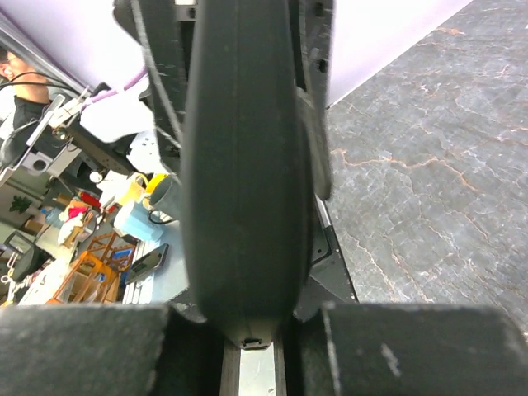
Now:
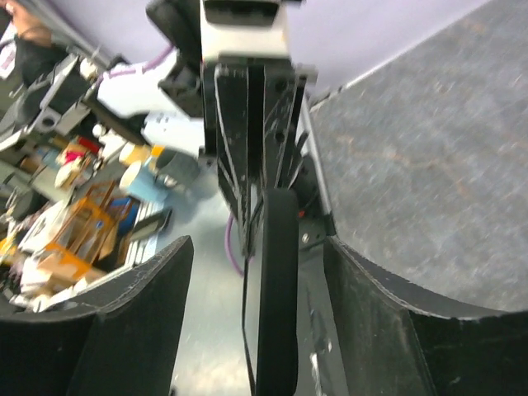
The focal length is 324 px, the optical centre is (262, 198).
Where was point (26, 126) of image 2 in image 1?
[13, 165]
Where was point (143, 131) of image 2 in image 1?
[129, 156]
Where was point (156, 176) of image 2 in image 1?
[150, 212]
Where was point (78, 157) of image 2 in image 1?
[81, 213]
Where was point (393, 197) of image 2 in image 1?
[395, 200]
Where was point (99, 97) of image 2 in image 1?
[82, 125]
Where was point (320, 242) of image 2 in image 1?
[322, 258]
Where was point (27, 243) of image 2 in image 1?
[27, 301]
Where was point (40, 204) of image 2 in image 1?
[40, 261]
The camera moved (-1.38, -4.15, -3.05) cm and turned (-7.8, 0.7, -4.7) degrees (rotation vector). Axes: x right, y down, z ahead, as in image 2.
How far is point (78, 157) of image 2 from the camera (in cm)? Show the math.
Match in image 1: (81, 213)
Lens distortion: small
Corrected for the turn = (81, 213) rotated by (7.8, -0.7, 4.7) degrees = (76, 154)
Parallax in y = 154 - 157 = -3 px, too small to triangulate
Depth ≈ 408.5 cm
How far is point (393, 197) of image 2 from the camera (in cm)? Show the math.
Match in image 1: (395, 200)
Lens distortion: small
Corrected for the turn = (395, 200) rotated by (7.8, -0.7, 4.7) degrees = (392, 167)
Parallax in y = 167 - 197 = -30 px
Pixels from centre = 167 - 198 = -31 px
Depth = (focal length * move down - pixels from centre * move ahead) / parallax = (324 * (-4.15) - (-31) * (-3.05)) / (-30) = (-1344.6 - 94.55) / (-30) = -1439.15 / (-30) = 48.0 cm
